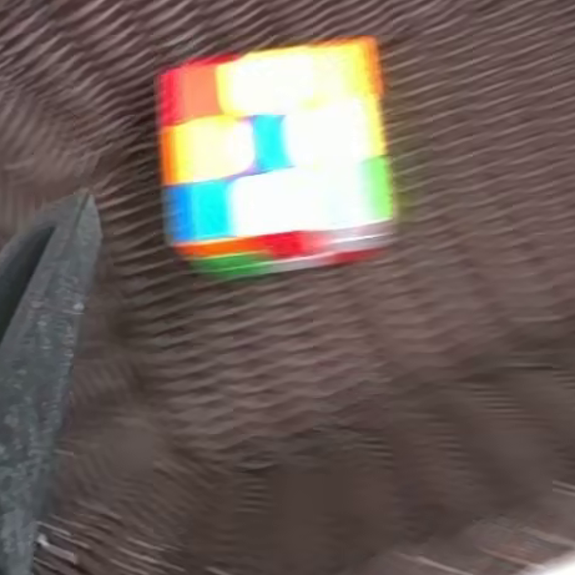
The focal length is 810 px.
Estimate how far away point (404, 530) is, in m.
0.207
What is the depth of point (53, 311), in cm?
10.0
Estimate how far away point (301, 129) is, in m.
0.240
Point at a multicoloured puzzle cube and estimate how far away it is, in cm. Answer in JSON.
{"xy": [271, 127], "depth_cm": 24.1}
